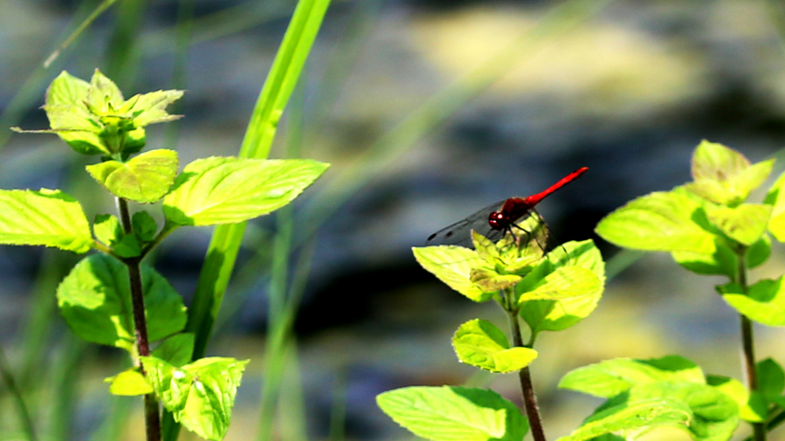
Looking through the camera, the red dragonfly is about 35.9 cm away.
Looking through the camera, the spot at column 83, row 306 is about 33.7 cm away.
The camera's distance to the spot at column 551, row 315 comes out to 31.6 cm.
